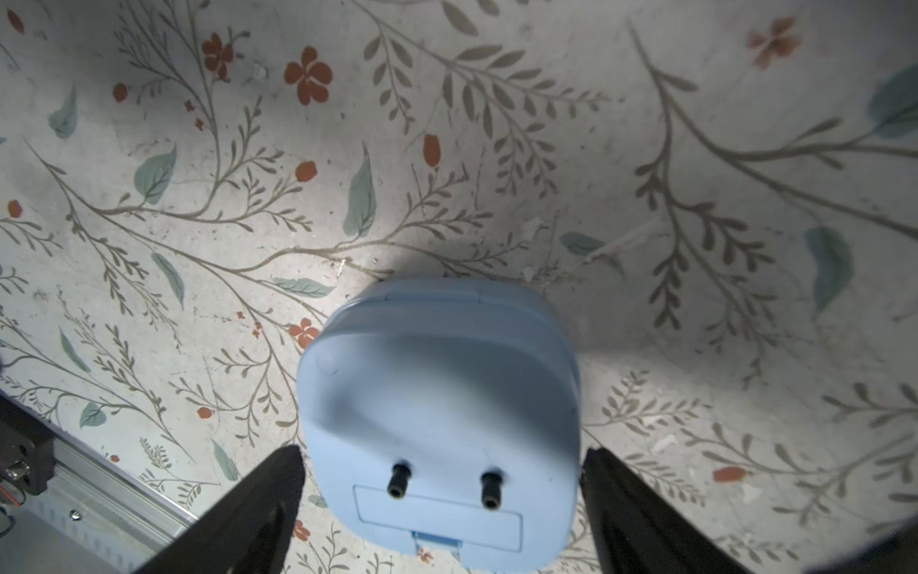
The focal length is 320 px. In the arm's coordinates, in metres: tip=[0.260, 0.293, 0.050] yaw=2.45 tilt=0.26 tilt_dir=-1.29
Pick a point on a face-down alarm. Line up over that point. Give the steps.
Face-down alarm: pixel (442, 388)
Going straight down, the gripper lands at: (449, 453)
Error right in the image ≈ -0.002 m
Error up in the image ≈ 0.022 m
Image right, in the arm's axes = (cos(yaw), sin(yaw)) = (cos(2.45), sin(2.45)) = (-0.770, 0.638)
Image up, in the arm's axes = (-sin(yaw), cos(yaw)) = (-0.638, -0.770)
Move = error right · image right + error up · image up = -0.002 · (-0.770, 0.638) + 0.022 · (-0.638, -0.770) = (-0.012, -0.018) m
Goal = tip + move = (0.260, 0.293) + (-0.012, -0.018) = (0.248, 0.275) m
Length of the move = √((-0.012)² + (-0.018)²) = 0.022 m
Lined up before moving (within 0.02 m)? 0.022 ≥ 0.02, so no
